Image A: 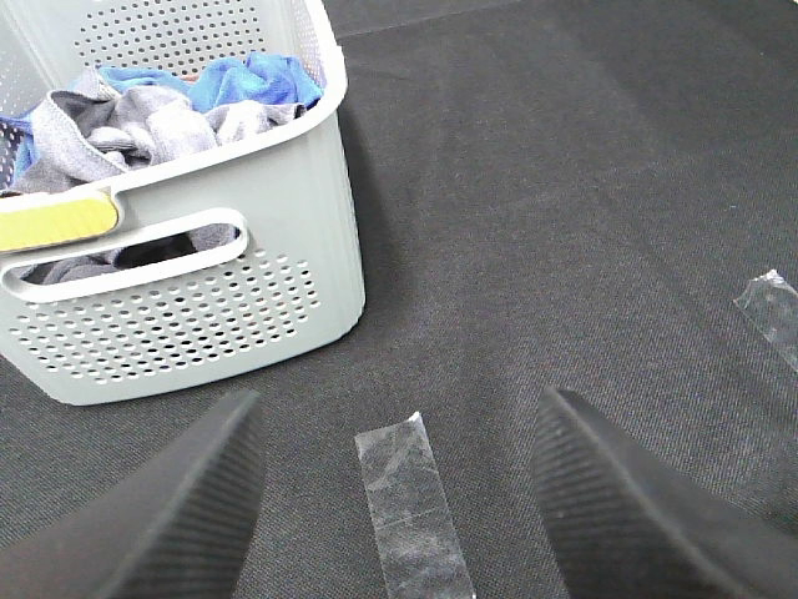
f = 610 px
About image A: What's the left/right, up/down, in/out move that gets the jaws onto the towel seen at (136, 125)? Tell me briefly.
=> Move the gripper 17.7 cm left, 1.4 cm up and 34.2 cm forward.
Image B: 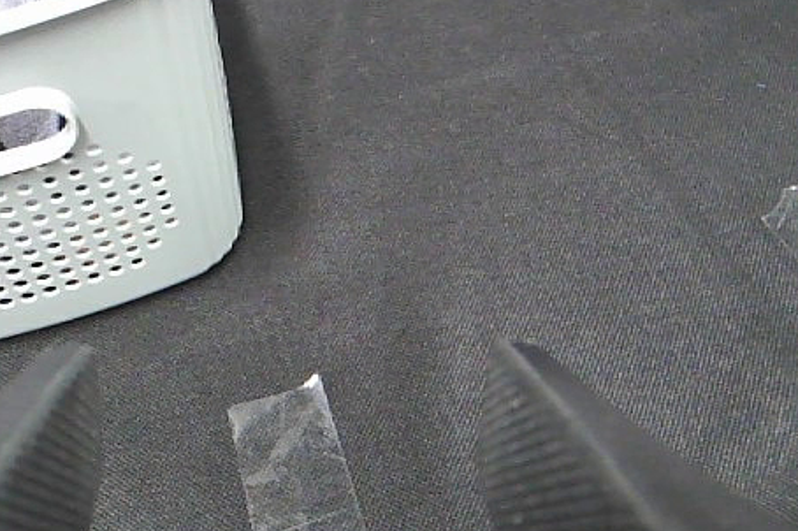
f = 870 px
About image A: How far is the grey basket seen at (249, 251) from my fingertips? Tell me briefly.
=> 23.2 cm in a straight line.
